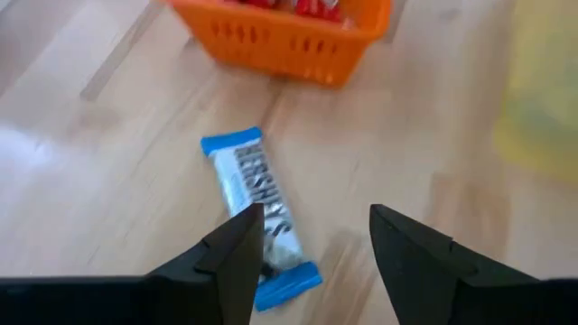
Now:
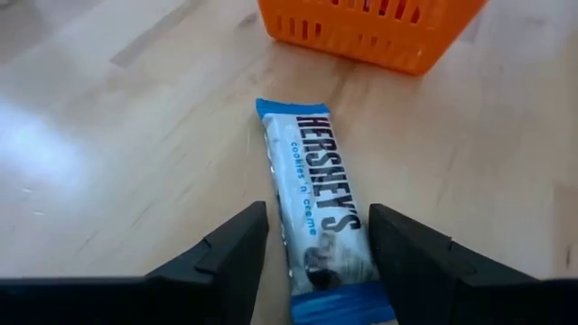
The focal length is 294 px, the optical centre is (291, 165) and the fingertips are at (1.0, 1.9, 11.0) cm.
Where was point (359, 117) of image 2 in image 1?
[288, 132]
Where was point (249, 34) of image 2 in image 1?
[194, 56]
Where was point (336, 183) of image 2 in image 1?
[271, 199]
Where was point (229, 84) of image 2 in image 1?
[182, 110]
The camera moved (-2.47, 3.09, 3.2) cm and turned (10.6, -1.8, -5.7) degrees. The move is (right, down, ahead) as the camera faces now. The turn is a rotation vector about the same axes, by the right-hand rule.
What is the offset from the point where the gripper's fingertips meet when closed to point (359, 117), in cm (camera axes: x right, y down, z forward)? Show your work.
In image 1: (288, 132)
Lens distortion: small
Corrected for the turn = (288, 132) rotated by (-10.6, 1.8, 5.7) degrees = (298, 187)
Shift in y = 187 - 117 = 70 px
Pixels from centre = 187 - 165 = 22 px
Depth = (focal length · move down - pixels from centre · move ahead) / shift = (294 · 3.09 - 22 · 3.2) / 70 = (908.46 - 70.4) / 70 = 838.06 / 70 = 12.0 cm
Right of the camera = (x - centre x) · depth / focal length = (359 - 291) · 12.0 / 294 = 2.8 cm
Down from the camera = (y - centre y) · depth / focal length = (117 - 165) · 12.0 / 294 = -2.0 cm
Offset = (right, down, depth) - fingertips = (2.8, -2.0, 12.0) - (1.0, 1.9, 11.0) = (1.8, -3.9, 1.0) cm
Between the fingers? no
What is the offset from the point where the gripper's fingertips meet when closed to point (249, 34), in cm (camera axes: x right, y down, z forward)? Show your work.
In image 1: (194, 56)
Lens distortion: small
Corrected for the turn = (194, 56) rotated by (-10.6, 1.8, 5.7) degrees = (217, 107)
Shift in y = 107 - 34 = 73 px
Pixels from centre = 107 - 165 = -58 px
Depth = (focal length · move down - pixels from centre · move ahead) / shift = (294 · 3.09 - (-58) · 3.2) / 73 = (908.46 - (-185.6)) / 73 = 1094.06 / 73 = 15.0 cm
Right of the camera = (x - centre x) · depth / focal length = (249 - 291) · 15.0 / 294 = -2.1 cm
Down from the camera = (y - centre y) · depth / focal length = (34 - 165) · 15.0 / 294 = -6.7 cm
Offset = (right, down, depth) - fingertips = (-2.1, -6.7, 15.0) - (1.0, 1.9, 11.0) = (-3.1, -8.6, 4.0) cm
Between the fingers? no
